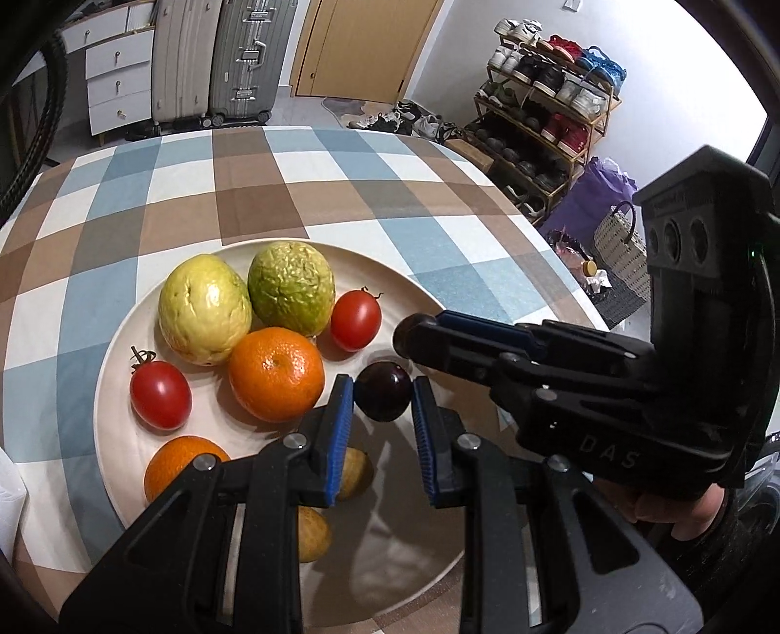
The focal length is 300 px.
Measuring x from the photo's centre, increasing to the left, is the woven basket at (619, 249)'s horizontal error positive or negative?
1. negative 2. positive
1

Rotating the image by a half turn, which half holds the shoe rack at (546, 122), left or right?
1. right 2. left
2

